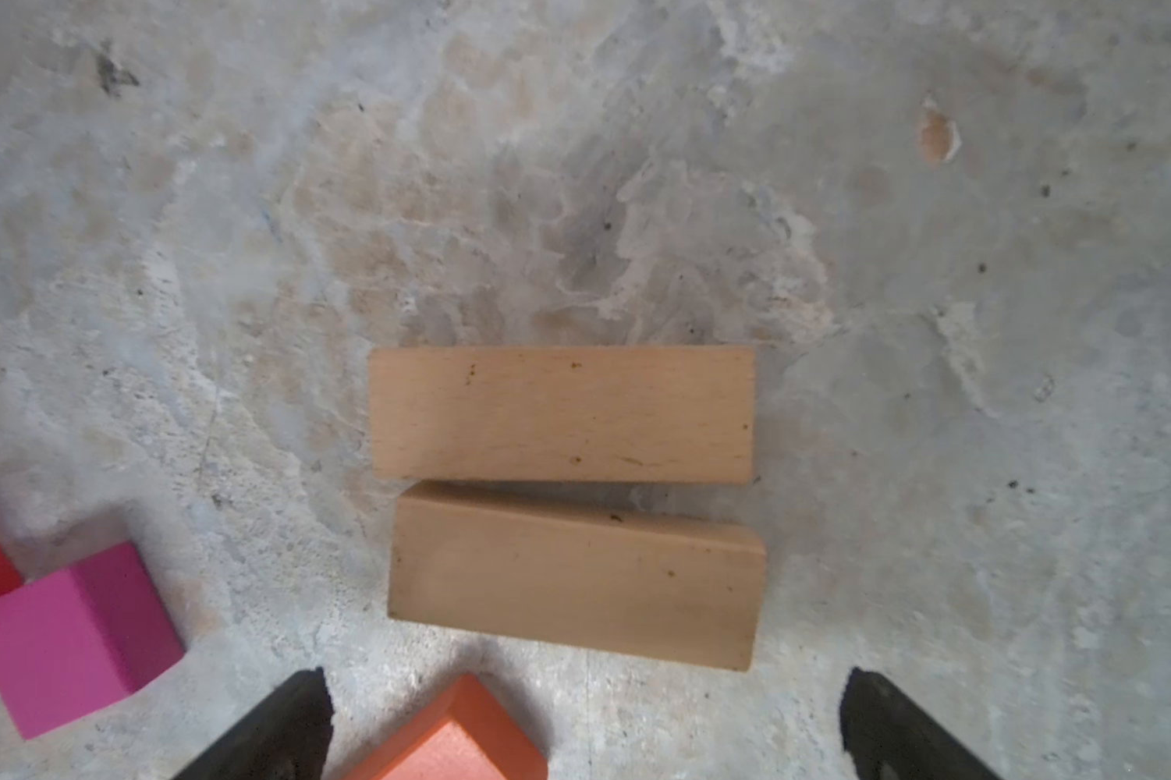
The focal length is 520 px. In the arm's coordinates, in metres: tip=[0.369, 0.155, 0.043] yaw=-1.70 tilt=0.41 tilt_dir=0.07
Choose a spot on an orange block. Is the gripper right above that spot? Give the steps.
Orange block: at (455, 778)
Spot straight below the gripper: (582, 662)
Offset right in the image ~ -0.027 m
Offset up in the image ~ -0.025 m
Image right, in the arm's axes = (cos(yaw), sin(yaw)) = (cos(-1.70), sin(-1.70)) = (-0.129, -0.992)
Image up, in the arm's axes = (-sin(yaw), cos(yaw)) = (0.992, -0.129)
Move = offset right * image right + offset up * image up = -0.027 * (-0.129, -0.992) + (-0.025) * (0.992, -0.129) = (-0.021, 0.030) m
Goal = tip + move = (0.369, 0.155) + (-0.021, 0.030) = (0.348, 0.185) m
Length of the move = sqrt((-0.021)**2 + 0.030**2) = 0.037 m
Lined up (within 0.02 m)? 0.037 >= 0.02, so no
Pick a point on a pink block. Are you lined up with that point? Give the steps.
Pink block: at (76, 637)
Spot straight below the gripper: (582, 662)
Offset right in the image ~ -0.108 m
Offset up in the image ~ 0.003 m
Image right, in the arm's axes = (cos(yaw), sin(yaw)) = (cos(-1.70), sin(-1.70)) = (-0.129, -0.992)
Image up, in the arm's axes = (-sin(yaw), cos(yaw)) = (0.992, -0.129)
Move = offset right * image right + offset up * image up = -0.108 * (-0.129, -0.992) + 0.003 * (0.992, -0.129) = (0.017, 0.107) m
Goal = tip + move = (0.369, 0.155) + (0.017, 0.107) = (0.386, 0.262) m
Length of the move = sqrt(0.017**2 + 0.107**2) = 0.108 m
Lined up (within 0.02 m)? 0.108 >= 0.02, so no
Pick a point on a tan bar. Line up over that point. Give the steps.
Tan bar: at (512, 566)
Spot straight below the gripper: (582, 662)
Offset right in the image ~ -0.014 m
Offset up in the image ~ 0.018 m
Image right, in the arm's axes = (cos(yaw), sin(yaw)) = (cos(-1.70), sin(-1.70)) = (-0.129, -0.992)
Image up, in the arm's axes = (-sin(yaw), cos(yaw)) = (0.992, -0.129)
Move = offset right * image right + offset up * image up = -0.014 * (-0.129, -0.992) + 0.018 * (0.992, -0.129) = (0.020, 0.012) m
Goal = tip + move = (0.369, 0.155) + (0.020, 0.012) = (0.389, 0.167) m
Length of the move = sqrt(0.020**2 + 0.012**2) = 0.023 m
Lined up to begin with (within 0.02 m)? 0.023 >= 0.02, so no
